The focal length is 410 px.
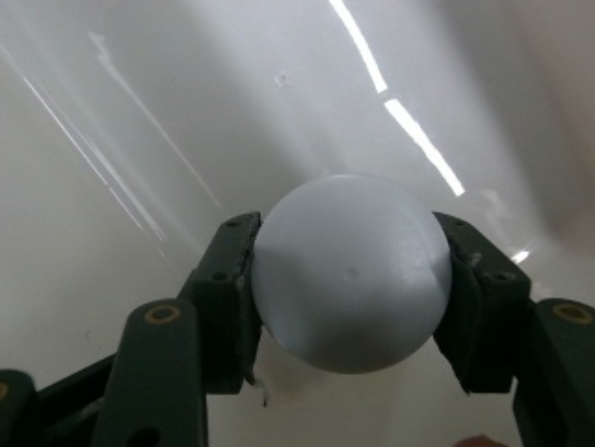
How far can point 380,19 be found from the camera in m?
0.13

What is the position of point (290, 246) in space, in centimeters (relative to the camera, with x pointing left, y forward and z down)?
(0.1, 8.5, 0.5)

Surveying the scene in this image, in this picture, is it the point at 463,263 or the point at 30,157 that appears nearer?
the point at 463,263

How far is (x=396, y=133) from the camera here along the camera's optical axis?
142 millimetres

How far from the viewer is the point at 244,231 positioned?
93 millimetres

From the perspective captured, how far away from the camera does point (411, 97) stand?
139mm

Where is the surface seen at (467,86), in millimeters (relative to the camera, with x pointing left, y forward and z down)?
(-59, 138, -47)

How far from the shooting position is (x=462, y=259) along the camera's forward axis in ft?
0.27

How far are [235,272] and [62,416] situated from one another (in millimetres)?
35

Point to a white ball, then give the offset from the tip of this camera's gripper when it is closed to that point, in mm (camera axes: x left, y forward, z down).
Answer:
[352,270], offset (1, -31, 3)

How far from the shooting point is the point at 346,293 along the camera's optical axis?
0.264 ft

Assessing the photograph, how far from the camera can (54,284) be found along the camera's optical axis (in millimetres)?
157

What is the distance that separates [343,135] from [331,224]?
2.64 inches

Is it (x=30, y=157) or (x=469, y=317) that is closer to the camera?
(x=469, y=317)

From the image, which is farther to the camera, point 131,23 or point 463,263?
point 131,23

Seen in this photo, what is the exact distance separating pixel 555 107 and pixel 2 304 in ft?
0.71

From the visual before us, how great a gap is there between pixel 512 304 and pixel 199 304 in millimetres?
56

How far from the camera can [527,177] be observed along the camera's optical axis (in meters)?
0.14
